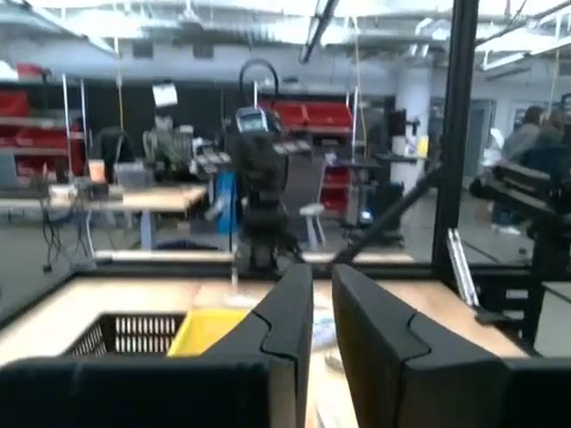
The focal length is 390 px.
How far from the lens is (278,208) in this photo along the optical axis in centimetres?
73.4

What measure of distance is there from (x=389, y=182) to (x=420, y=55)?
1.63 metres

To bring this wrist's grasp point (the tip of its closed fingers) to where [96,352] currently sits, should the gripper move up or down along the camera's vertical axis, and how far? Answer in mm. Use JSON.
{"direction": "down", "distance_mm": 146}

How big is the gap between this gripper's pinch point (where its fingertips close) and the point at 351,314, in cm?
2.7

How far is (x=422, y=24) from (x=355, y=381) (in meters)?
5.20

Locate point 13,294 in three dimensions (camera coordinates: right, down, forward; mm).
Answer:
(-1884, 557, 2650)

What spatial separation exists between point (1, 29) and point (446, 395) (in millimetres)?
5678

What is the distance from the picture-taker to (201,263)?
0.81 metres

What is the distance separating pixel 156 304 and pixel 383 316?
63.0 cm

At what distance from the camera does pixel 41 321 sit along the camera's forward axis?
1.878 ft

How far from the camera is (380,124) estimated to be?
4.40 m

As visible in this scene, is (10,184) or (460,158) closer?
(460,158)

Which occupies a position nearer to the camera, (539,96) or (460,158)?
(460,158)

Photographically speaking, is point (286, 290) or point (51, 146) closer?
point (286, 290)

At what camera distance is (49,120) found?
13.935 feet

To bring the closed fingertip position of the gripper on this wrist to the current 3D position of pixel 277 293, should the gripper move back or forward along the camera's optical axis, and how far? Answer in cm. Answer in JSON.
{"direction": "back", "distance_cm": 2.3}

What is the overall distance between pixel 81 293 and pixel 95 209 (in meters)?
1.46

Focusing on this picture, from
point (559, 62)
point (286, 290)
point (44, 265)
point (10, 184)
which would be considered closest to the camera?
point (286, 290)

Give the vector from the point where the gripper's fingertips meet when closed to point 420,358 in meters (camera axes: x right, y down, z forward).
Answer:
(0.010, 0.001, -0.052)

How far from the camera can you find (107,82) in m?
4.52

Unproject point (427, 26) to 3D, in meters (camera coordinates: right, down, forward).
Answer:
(1.672, -2.202, 4.511)

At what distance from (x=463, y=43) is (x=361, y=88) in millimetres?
4103

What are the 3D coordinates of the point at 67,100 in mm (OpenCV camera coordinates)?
(-2505, -1305, 4418)

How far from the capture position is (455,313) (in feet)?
2.09

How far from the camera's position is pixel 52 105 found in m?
4.43

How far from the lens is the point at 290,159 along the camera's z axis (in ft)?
2.29

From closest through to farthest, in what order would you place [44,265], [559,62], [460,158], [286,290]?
[286,290] < [460,158] < [44,265] < [559,62]
